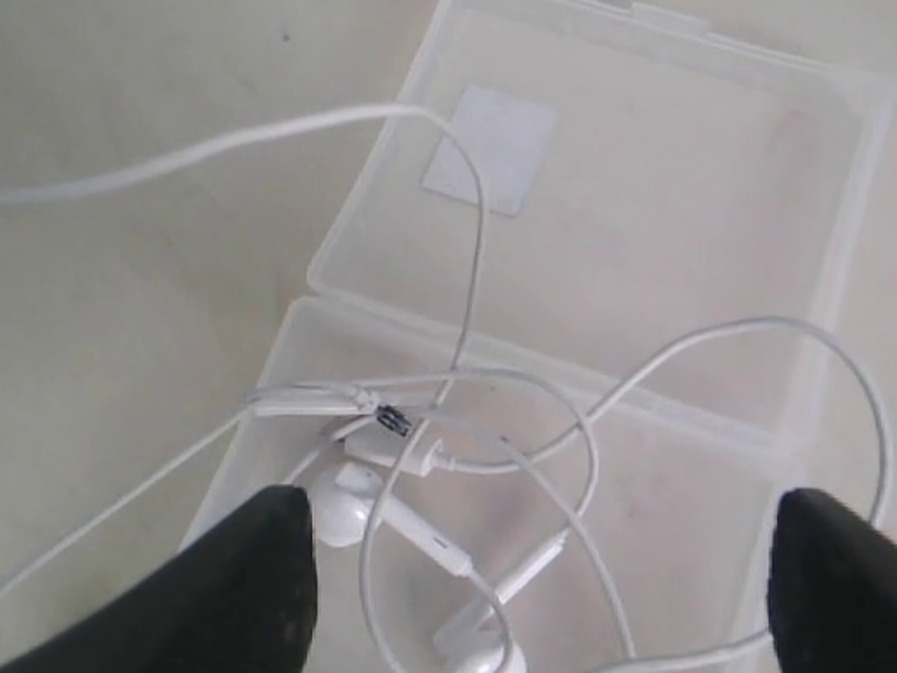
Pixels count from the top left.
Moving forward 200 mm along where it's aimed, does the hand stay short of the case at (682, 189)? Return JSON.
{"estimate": false}
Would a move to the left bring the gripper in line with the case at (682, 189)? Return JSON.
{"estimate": false}
